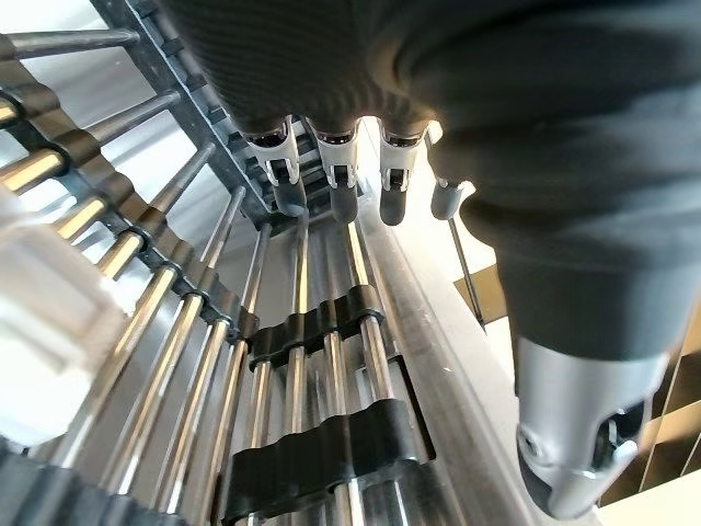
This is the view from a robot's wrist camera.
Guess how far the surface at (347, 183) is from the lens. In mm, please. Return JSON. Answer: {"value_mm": 184}
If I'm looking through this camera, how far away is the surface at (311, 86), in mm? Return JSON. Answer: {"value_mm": 80}
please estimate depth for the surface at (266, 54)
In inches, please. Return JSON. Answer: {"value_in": 2.9}
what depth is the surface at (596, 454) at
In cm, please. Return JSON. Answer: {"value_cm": 7.6}
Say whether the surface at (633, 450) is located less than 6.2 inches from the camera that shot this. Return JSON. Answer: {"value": true}
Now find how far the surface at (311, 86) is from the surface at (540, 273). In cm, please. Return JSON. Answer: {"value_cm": 6.4}
